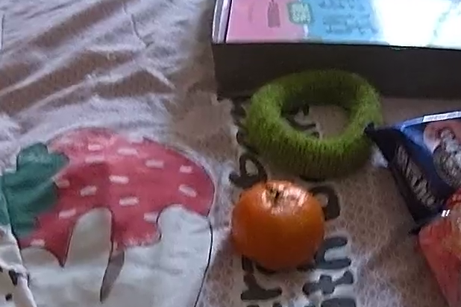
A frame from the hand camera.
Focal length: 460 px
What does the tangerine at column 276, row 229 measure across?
3.8 centimetres.
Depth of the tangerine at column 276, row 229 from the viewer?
17.9 centimetres.
